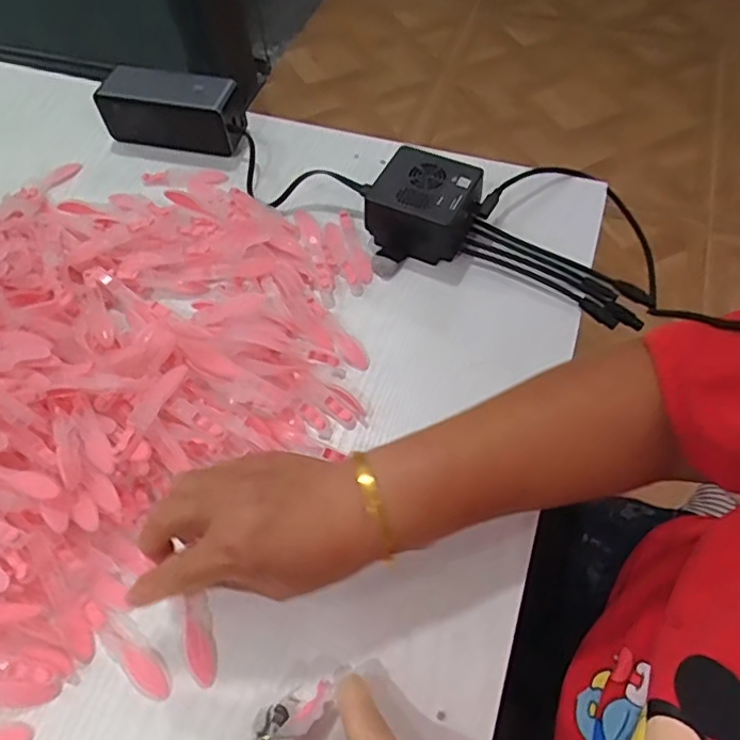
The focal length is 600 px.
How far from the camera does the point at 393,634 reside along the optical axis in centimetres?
34.9

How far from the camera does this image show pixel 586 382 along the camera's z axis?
343mm

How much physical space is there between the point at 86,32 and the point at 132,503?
175.4 cm

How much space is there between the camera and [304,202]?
1.785 ft

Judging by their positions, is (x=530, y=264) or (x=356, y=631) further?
(x=530, y=264)

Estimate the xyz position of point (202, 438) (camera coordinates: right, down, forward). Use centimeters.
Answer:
(-11.2, 4.6, 40.0)

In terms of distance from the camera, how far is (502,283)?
1.583 feet

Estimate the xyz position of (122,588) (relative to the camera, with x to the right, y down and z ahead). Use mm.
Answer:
(-153, 134, 368)

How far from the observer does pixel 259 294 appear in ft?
1.524

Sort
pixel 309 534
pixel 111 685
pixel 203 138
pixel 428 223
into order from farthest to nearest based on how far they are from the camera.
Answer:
pixel 203 138 > pixel 428 223 > pixel 111 685 > pixel 309 534

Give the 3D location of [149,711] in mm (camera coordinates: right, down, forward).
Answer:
(-124, 193, 337)

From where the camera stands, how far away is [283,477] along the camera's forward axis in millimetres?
321

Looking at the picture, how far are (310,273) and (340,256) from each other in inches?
1.18

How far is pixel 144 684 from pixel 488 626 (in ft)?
0.661

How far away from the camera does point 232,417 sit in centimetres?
40.9

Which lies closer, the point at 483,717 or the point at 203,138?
the point at 483,717

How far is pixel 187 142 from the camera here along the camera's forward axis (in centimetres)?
56.0

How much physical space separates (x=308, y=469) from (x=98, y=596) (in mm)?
159

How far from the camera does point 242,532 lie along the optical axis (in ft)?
0.975

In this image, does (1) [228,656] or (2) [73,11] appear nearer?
(1) [228,656]

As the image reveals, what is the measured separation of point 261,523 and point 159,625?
0.390 feet

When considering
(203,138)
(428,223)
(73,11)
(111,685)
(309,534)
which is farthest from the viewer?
(73,11)

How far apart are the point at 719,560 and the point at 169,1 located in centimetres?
163.0
